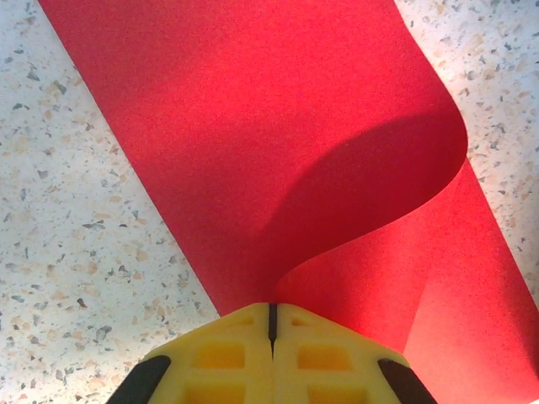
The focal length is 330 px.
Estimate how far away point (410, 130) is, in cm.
10.4
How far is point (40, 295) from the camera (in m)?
0.105
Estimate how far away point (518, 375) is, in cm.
11.2
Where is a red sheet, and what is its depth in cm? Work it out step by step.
Pixel: (290, 132)
Endpoints: (187, 257), (454, 105)
Apparent size = √((454 − 187)² + (257 − 105)²) = 307 px
Physical size ≈ 9.8 cm
Depth = focal length × physical size ÷ apparent size = 330 × 9.8 ÷ 307 = 10.5 cm
